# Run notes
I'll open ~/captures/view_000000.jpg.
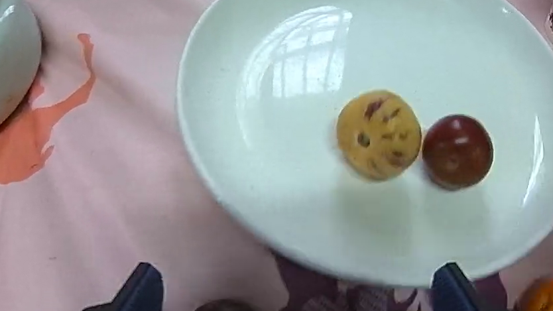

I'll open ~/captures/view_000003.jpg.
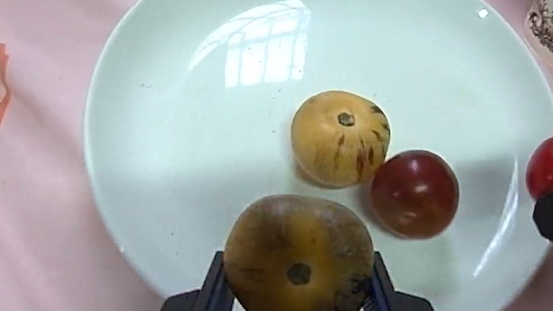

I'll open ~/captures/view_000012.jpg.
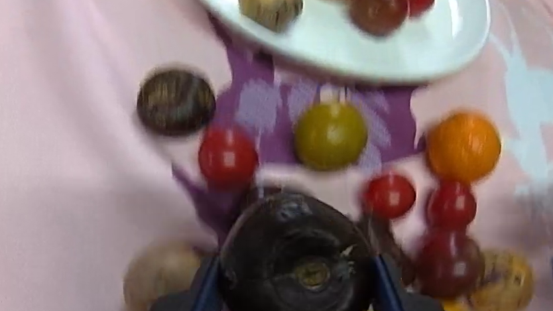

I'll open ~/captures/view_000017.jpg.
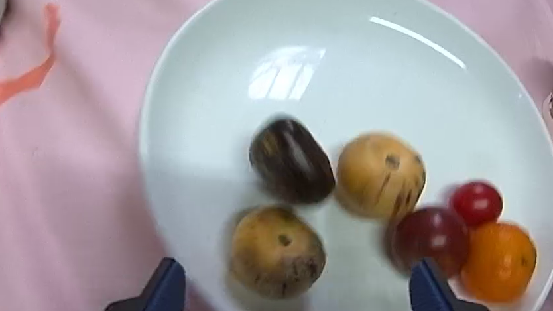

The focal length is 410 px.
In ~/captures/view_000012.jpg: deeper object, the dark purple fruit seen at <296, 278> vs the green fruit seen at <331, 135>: green fruit
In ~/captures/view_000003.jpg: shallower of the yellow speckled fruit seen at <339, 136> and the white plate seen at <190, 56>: yellow speckled fruit
